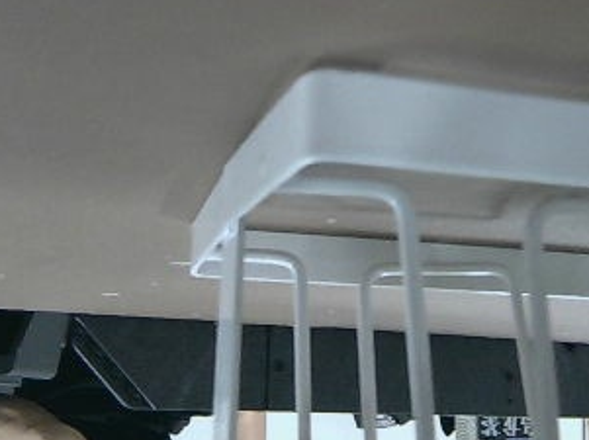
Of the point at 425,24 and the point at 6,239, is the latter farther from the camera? yes
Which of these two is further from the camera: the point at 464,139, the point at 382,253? the point at 382,253
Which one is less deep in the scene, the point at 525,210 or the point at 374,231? the point at 525,210
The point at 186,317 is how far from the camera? around 0.488 metres
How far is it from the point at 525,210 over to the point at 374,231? around 0.053 metres
